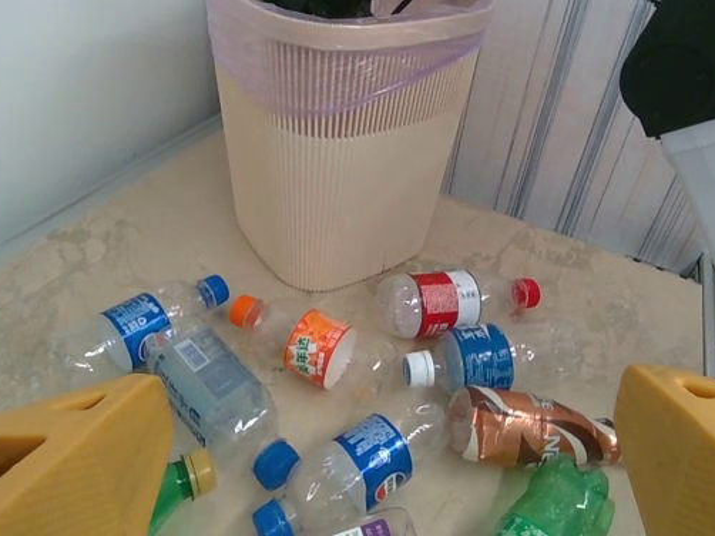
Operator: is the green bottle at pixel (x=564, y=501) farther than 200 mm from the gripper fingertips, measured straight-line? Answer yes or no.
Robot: yes
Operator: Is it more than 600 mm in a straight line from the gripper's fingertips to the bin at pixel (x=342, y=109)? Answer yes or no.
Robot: no
